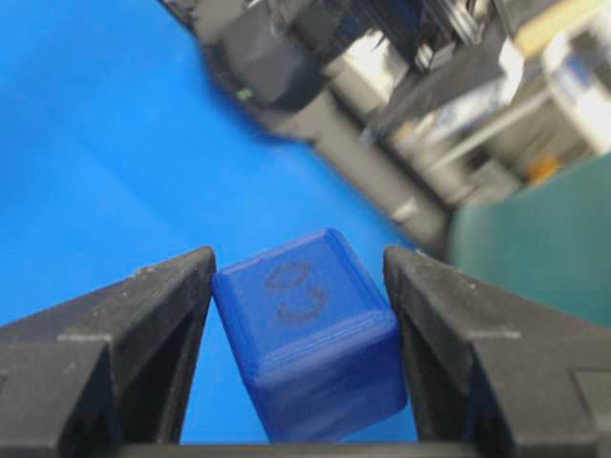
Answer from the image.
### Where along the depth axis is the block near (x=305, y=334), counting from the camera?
13.0 cm

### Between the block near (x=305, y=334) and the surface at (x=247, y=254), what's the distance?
46.4 cm

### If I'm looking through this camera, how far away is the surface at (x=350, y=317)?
13.2 cm

